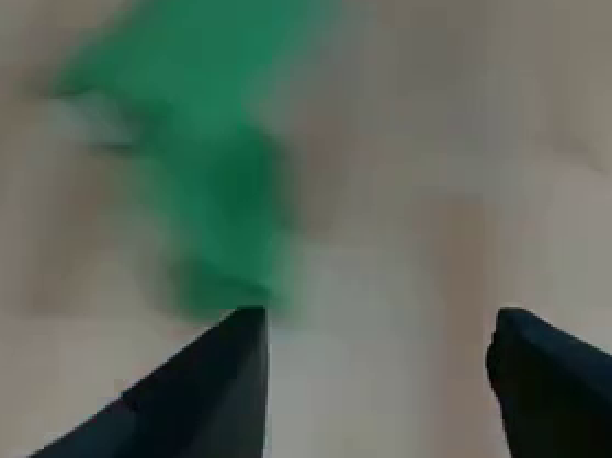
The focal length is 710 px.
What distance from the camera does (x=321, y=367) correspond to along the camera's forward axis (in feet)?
0.945

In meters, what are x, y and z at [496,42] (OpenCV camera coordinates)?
(0.104, -0.102, 0.380)

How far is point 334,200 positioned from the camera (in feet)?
1.080

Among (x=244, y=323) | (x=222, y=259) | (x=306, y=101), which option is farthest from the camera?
(x=306, y=101)

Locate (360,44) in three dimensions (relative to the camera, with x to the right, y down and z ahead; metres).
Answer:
(0.030, -0.100, 0.379)

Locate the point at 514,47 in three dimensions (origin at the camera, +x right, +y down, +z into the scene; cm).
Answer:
(11.4, -9.9, 37.9)

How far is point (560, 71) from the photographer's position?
0.370m

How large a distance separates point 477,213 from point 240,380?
0.850 ft

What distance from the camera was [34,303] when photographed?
0.302 metres

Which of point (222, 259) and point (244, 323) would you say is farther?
point (222, 259)

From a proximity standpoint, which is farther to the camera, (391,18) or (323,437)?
(391,18)

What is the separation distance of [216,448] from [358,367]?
0.718 feet

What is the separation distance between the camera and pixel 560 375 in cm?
8.1

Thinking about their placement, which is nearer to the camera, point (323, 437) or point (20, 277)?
point (323, 437)

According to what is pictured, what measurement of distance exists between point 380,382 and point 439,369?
25 mm

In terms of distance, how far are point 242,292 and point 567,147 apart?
0.175 metres

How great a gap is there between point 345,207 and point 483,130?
0.084 m

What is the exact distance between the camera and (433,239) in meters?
0.318

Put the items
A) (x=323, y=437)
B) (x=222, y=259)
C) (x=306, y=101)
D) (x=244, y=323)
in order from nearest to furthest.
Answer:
(x=244, y=323) < (x=323, y=437) < (x=222, y=259) < (x=306, y=101)

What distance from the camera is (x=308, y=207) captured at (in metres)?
0.327

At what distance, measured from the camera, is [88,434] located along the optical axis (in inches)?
2.64

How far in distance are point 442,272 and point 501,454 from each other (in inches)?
3.13

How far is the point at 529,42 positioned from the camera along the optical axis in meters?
0.380
